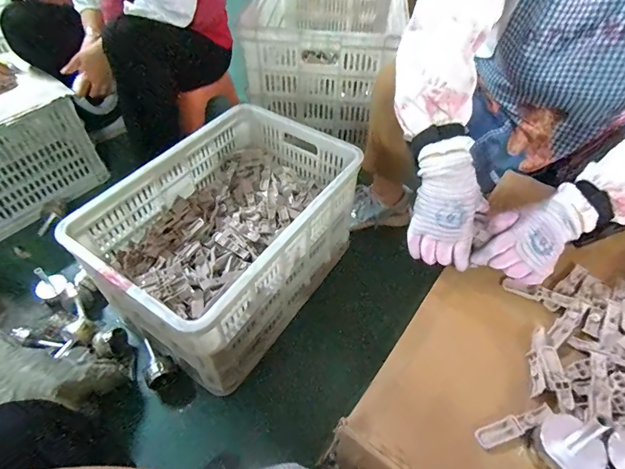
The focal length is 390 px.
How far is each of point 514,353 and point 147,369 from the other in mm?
676

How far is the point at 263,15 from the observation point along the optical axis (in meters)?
1.392

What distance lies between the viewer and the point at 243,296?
2.269ft

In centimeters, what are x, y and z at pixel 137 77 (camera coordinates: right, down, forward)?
(-53.0, -47.5, 117.6)

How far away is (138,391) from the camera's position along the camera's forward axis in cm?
80.2

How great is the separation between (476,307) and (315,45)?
0.833 metres

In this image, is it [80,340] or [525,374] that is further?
[80,340]

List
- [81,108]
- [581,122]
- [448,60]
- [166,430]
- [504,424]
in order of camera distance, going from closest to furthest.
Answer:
[504,424], [448,60], [581,122], [166,430], [81,108]

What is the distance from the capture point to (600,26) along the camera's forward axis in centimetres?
57.5

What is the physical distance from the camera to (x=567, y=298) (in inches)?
22.47

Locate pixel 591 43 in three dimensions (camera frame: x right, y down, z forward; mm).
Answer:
(427, -292, 594)

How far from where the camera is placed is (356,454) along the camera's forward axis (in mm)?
440

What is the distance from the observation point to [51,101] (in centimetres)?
108.4

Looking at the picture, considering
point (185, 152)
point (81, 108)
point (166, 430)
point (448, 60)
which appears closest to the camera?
point (448, 60)

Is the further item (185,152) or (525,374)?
(185,152)

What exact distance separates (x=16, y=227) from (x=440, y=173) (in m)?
1.210

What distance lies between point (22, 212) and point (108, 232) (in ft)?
1.919

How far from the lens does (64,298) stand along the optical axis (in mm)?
931

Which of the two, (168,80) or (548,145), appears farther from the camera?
(168,80)

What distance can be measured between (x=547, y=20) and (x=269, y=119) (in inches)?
24.08

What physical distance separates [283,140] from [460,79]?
0.529 m

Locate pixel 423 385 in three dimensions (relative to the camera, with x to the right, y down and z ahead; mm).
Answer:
(140, 190, 490)

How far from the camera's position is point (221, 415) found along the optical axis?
2.691 feet
